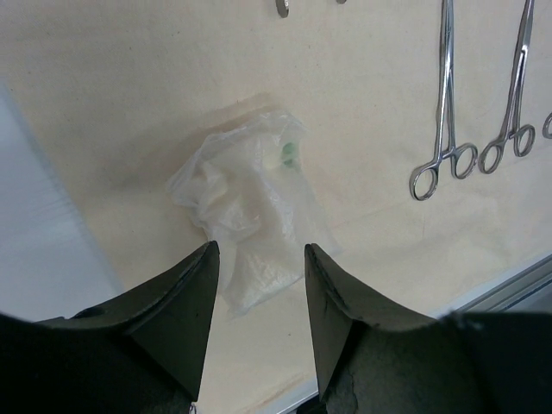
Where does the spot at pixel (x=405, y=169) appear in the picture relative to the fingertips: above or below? Above.
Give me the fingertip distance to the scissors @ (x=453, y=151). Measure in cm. 20.4 cm.
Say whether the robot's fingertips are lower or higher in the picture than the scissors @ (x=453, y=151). Lower.
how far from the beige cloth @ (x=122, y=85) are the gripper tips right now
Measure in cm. 10.5 cm.
